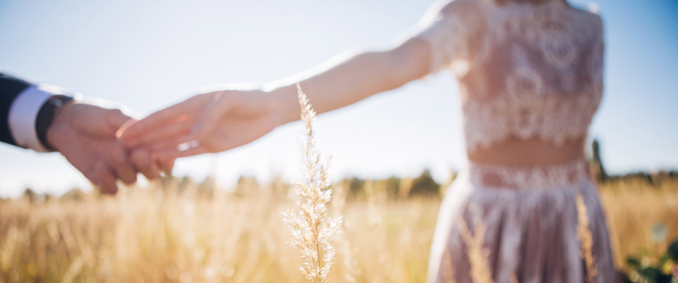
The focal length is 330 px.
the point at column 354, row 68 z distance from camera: 326 mm
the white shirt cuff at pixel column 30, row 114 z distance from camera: 368 mm
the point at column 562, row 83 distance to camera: 455 mm
